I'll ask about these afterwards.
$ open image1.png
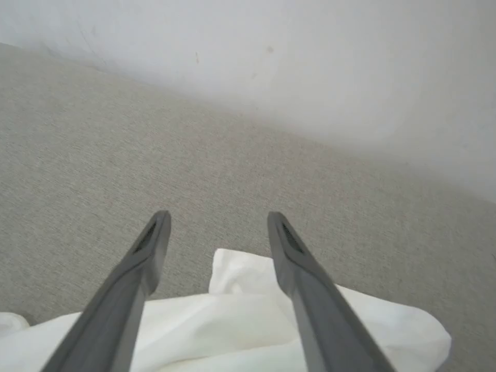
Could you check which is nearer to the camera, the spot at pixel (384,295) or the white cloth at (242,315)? The white cloth at (242,315).
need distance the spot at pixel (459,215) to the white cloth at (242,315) 288 millimeters.
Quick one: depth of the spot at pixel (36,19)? 483 millimeters.
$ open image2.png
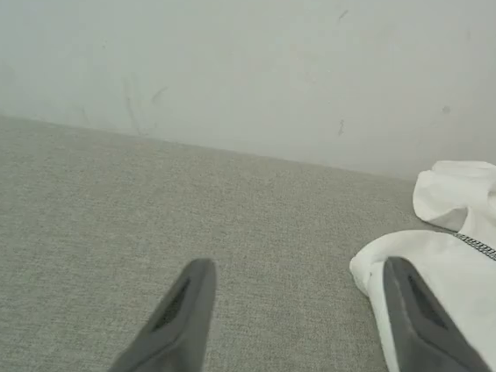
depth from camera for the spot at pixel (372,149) 558 millimeters.
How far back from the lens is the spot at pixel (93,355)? 195 millimeters.
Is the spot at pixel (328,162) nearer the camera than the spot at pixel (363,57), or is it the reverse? The spot at pixel (363,57).
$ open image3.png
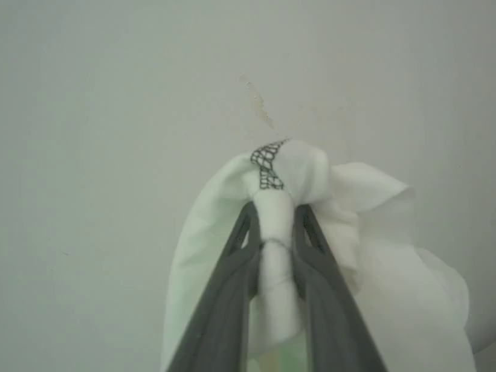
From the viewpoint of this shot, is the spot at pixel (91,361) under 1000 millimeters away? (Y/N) Y.
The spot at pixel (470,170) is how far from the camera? 480 millimeters.
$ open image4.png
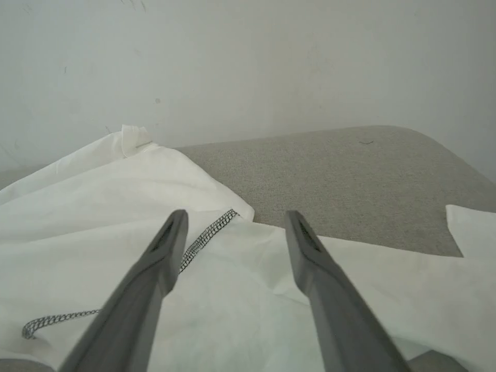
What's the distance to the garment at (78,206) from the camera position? 253 millimeters.
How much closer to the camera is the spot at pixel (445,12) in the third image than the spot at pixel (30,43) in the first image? 140 millimeters.
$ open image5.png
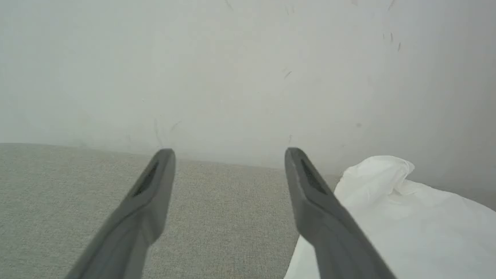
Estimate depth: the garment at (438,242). 304 millimeters.
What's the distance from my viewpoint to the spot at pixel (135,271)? 72 millimeters.
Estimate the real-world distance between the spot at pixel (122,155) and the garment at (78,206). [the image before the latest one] 111 millimeters.
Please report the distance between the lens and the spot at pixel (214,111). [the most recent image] 536 millimeters.
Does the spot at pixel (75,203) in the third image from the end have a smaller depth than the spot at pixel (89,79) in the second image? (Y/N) Y.
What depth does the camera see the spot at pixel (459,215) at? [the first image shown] 318 millimeters.
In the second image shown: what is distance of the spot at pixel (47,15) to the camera 523 millimeters.
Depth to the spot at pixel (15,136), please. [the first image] 269 millimeters.
